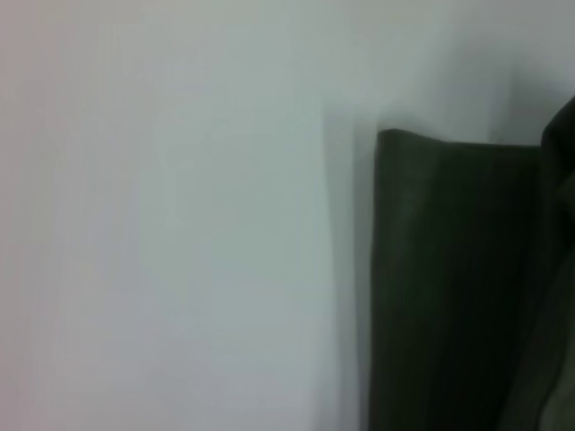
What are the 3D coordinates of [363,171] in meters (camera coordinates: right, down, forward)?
(0.022, -0.013, 0.202)

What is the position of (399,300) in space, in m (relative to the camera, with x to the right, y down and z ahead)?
(0.032, 0.024, 0.199)

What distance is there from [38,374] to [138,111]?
0.227 feet

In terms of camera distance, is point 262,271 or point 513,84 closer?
point 262,271

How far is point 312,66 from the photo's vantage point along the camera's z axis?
19.9 cm

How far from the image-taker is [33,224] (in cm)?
16.6

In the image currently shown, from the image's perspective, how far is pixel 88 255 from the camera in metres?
0.170

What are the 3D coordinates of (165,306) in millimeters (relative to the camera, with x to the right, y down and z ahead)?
(-31, 23, 176)

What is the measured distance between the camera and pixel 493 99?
22.3cm

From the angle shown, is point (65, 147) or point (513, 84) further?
point (513, 84)

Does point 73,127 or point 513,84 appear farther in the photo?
point 513,84

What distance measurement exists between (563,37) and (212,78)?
0.407ft

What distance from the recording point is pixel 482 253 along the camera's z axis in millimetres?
210

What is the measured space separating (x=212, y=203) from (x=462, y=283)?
79 mm

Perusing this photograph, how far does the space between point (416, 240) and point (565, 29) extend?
0.310 ft

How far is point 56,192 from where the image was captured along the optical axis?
0.169 metres

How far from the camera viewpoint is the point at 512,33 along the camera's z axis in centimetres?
22.8

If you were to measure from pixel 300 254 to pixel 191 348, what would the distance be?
0.039 m

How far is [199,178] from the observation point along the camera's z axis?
18.3 cm

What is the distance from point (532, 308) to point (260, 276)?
0.272 feet

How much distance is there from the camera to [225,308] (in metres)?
0.182
